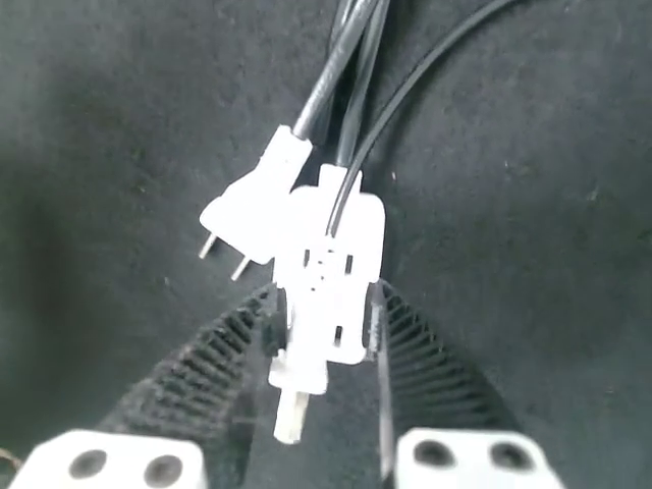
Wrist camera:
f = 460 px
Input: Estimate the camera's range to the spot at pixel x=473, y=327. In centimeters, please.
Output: 15 cm, roughly.
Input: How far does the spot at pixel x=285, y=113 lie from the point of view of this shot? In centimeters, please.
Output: The depth is 13 cm.
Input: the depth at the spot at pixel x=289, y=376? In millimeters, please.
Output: Estimated at 122 mm.
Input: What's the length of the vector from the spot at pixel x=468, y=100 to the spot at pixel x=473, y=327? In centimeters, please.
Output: Close to 7 cm.
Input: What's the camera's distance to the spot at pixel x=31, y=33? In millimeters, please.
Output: Roughly 133 mm from the viewpoint.
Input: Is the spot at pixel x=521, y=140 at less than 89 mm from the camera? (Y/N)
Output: N
